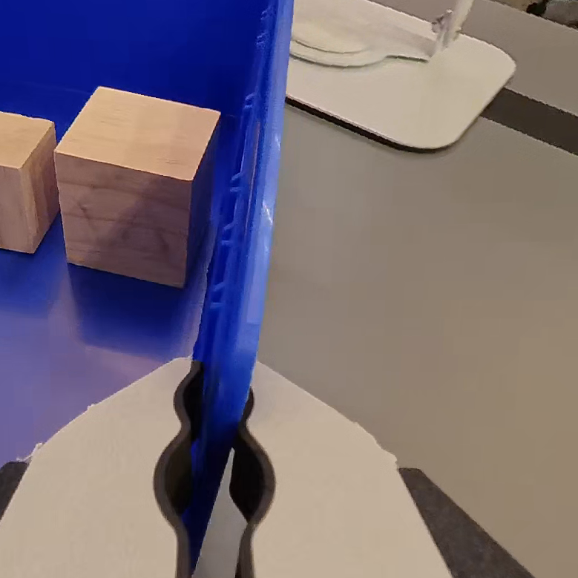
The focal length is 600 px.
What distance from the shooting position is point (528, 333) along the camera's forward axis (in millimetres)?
275

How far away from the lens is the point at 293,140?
1.173 feet

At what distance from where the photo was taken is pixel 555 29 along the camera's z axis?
534 mm

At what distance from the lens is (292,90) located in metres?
0.387

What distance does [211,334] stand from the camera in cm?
15.3

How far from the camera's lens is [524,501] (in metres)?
0.209

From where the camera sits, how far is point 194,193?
231 mm

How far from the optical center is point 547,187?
0.365 meters
